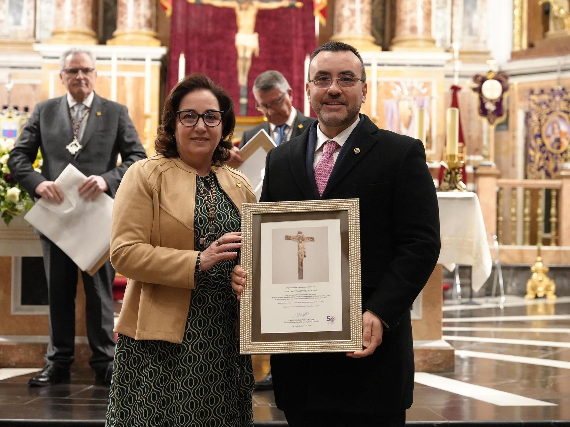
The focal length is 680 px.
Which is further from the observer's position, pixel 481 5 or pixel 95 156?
pixel 481 5

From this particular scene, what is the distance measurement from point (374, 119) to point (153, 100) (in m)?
4.08

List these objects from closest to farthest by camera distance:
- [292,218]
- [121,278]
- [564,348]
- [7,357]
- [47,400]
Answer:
[292,218] → [47,400] → [7,357] → [564,348] → [121,278]

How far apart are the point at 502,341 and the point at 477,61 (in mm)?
7997

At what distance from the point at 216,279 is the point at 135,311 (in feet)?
0.91

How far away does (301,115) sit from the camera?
14.1ft

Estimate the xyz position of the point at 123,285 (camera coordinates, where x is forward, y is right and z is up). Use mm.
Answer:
(7413, -1771, -794)

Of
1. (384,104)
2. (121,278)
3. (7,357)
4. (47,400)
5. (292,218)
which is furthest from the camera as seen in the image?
(384,104)

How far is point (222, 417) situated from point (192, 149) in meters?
0.88

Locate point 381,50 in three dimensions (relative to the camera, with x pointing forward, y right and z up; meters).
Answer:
(12.06, 1.72, 2.90)

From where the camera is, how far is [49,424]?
3237mm

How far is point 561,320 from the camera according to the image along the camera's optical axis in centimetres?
701

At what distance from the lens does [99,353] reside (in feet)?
13.4

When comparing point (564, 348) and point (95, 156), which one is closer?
point (95, 156)

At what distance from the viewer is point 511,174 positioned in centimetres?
1220

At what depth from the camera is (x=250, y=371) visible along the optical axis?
7.58 ft

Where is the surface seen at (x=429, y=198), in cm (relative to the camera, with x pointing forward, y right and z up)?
(202, 43, 4)

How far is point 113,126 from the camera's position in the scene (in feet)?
13.8

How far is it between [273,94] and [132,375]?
226cm

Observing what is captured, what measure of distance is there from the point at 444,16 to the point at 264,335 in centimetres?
1198

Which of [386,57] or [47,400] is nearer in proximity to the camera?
[47,400]

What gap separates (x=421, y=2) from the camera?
11.6m

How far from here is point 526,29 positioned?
12.5 meters
